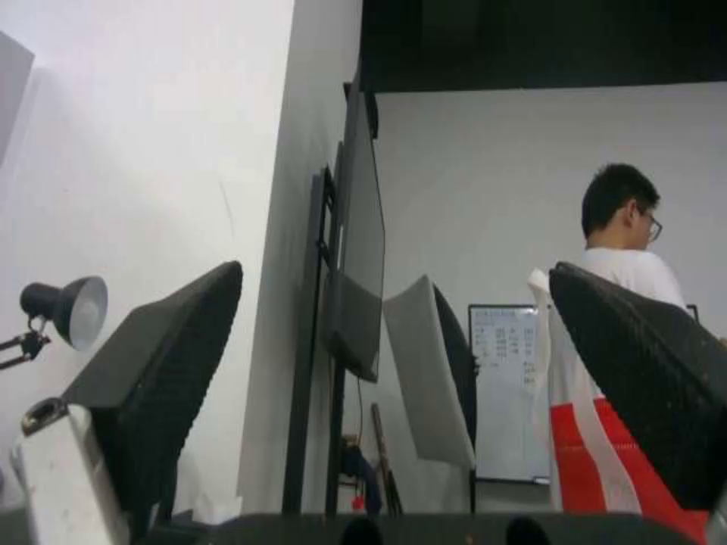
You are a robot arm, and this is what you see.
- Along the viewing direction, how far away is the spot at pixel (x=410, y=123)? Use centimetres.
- 358.5cm
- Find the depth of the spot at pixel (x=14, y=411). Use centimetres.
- 94.0cm
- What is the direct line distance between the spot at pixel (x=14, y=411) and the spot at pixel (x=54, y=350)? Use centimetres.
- 14.3cm
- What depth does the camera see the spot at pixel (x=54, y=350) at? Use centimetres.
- 96.6cm
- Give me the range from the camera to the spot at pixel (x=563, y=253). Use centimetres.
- 311.5cm
